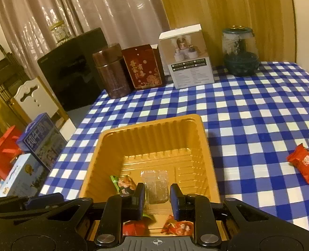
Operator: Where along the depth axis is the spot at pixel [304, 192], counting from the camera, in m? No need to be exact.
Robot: 0.19 meters
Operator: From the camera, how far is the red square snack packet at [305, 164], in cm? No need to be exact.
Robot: 21 centimeters
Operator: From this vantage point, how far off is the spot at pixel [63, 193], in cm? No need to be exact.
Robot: 35 centimeters
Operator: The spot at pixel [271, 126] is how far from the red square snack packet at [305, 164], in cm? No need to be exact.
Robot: 13 centimeters
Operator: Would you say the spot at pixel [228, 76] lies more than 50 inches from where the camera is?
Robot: no
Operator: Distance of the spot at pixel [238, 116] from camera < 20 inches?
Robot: yes
